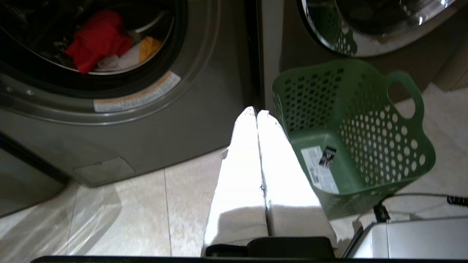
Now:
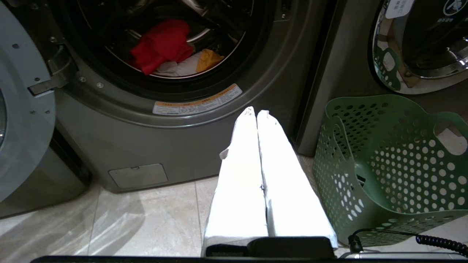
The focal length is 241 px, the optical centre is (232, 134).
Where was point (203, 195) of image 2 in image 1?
[172, 182]
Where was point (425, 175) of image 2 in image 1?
[385, 141]
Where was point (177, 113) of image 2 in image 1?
[121, 108]
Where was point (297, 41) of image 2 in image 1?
[219, 17]
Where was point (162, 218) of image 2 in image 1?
[134, 207]
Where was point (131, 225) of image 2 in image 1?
[109, 216]
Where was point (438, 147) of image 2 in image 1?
[392, 111]
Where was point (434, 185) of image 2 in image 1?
[392, 151]
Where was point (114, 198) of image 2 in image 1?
[91, 192]
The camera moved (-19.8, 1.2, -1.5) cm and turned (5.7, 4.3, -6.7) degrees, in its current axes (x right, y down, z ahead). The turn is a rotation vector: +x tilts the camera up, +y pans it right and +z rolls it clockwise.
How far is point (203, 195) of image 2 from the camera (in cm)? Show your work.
Same point in image 1: (172, 182)
Lens distortion: small
Corrected for the turn = (172, 182) rotated by (-5.7, -4.3, 6.7) degrees = (144, 200)
Shift in x = 144 − 203 = -59 px
Pixels from centre = 144 − 232 = -88 px
Depth = (focal length × move right − pixels from centre × move ahead) ÷ shift = (241 × (-19.8) − (-88) × (-1.5)) ÷ (-59) = (-4771.8 − 132) ÷ (-59) = -4903.8 ÷ (-59) = 83.1 cm
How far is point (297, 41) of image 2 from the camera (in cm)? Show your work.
Same point in image 1: (219, 17)
Lens distortion: small
Corrected for the turn = (219, 17) rotated by (-5.7, -4.3, 6.7) degrees = (214, 43)
Shift in x = 214 − 297 = -83 px
Pixels from centre = 214 − 232 = -18 px
Depth = (focal length × move right − pixels from centre × move ahead) ÷ shift = (241 × (-19.8) − (-18) × (-1.5)) ÷ (-83) = (-4771.8 − 27) ÷ (-83) = -4798.8 ÷ (-83) = 57.8 cm
